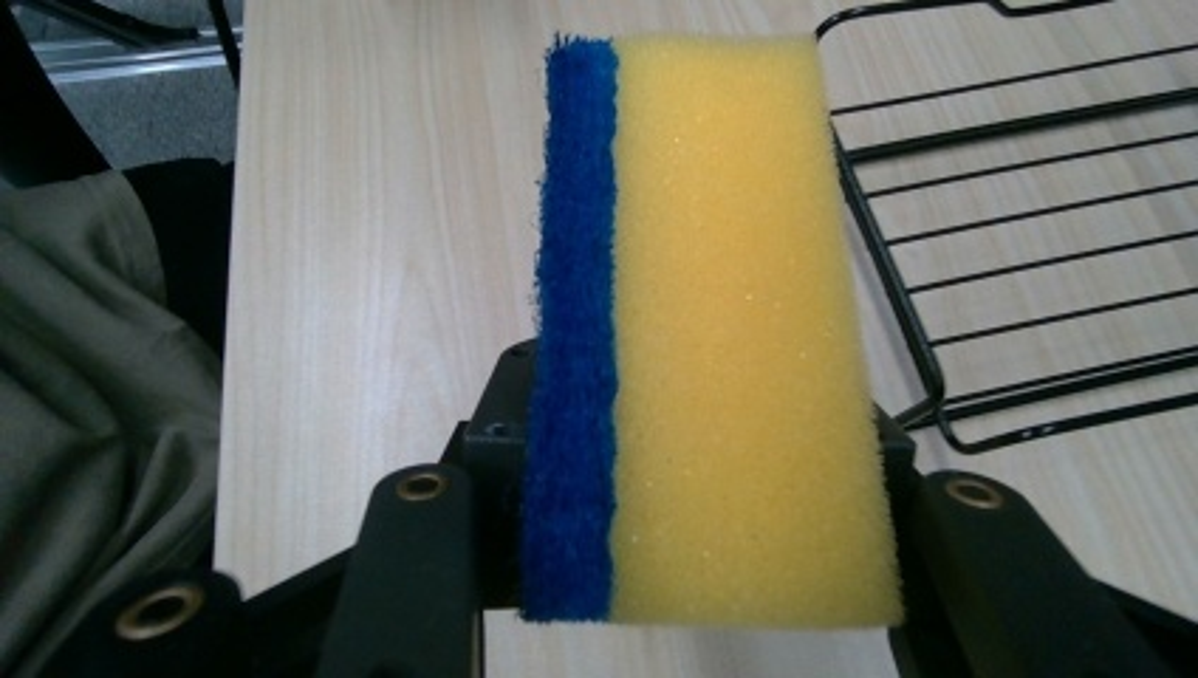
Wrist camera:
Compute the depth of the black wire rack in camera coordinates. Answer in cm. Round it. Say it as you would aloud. Twenty-three centimetres.
